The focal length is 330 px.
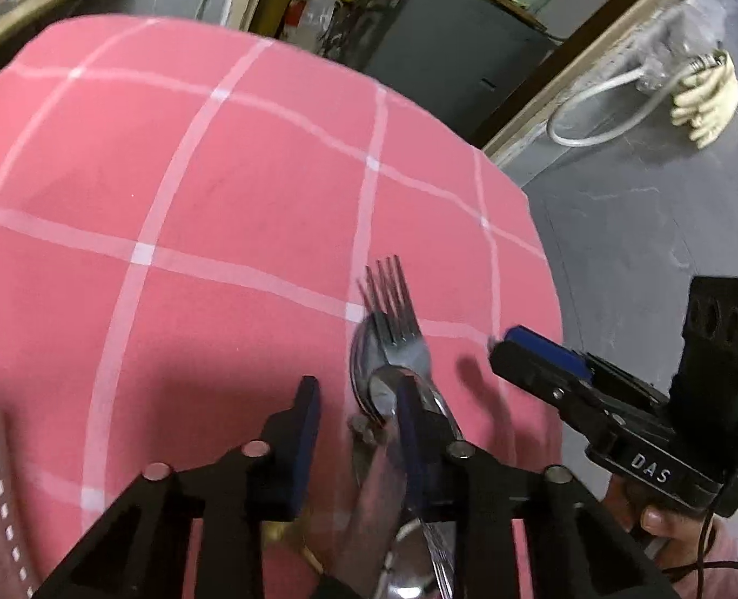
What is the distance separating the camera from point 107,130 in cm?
11.2

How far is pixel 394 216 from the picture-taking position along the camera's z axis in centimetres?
19.8

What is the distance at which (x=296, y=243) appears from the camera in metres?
0.16

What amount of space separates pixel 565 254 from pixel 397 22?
2.553 feet

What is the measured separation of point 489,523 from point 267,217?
148 millimetres

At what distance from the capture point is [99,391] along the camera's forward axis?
3.59 inches

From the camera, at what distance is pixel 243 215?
14.3 centimetres

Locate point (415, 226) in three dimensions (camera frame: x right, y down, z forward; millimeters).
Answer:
(29, -46, 204)

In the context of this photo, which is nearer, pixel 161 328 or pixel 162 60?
pixel 161 328

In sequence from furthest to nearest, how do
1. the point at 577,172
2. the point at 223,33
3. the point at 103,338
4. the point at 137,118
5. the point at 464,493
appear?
the point at 577,172
the point at 223,33
the point at 137,118
the point at 103,338
the point at 464,493

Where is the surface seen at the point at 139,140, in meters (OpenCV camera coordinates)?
(-0.113, -0.079, 0.121)

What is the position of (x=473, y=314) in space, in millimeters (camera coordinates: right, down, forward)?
(66, 9, 202)

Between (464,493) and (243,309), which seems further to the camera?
(243,309)

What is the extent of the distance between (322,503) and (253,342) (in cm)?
7.5

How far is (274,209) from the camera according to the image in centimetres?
15.3

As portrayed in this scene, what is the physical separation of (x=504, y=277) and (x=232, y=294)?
19.2cm

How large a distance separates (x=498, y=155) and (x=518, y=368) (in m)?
0.79

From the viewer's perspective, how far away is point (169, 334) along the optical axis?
0.372ft

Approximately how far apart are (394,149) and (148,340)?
0.639 ft

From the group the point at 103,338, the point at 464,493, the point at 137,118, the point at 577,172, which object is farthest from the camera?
the point at 577,172

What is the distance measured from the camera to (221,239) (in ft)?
0.44

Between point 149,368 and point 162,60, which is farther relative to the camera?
point 162,60

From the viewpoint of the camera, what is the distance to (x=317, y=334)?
14.8cm
